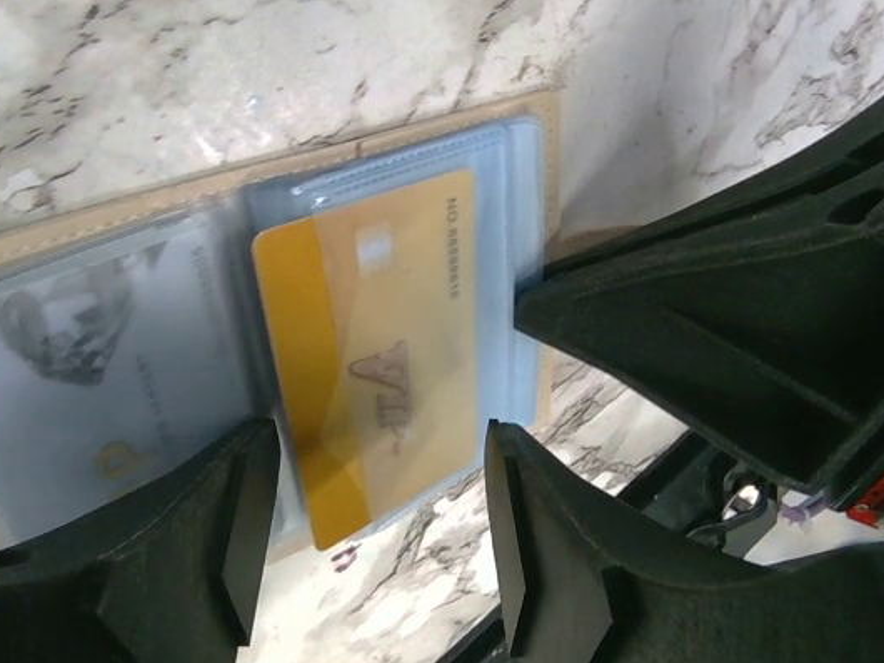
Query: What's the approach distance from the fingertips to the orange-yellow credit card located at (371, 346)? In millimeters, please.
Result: 14 millimetres
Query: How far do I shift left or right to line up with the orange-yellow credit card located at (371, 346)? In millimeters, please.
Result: 2 millimetres to the left
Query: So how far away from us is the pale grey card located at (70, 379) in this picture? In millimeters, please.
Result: 126 millimetres
